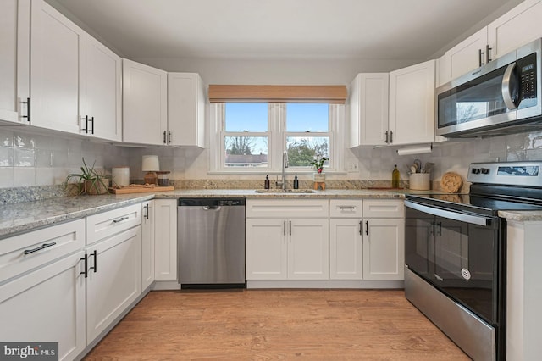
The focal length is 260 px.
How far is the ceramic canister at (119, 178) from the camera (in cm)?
265.0
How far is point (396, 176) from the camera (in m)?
3.05
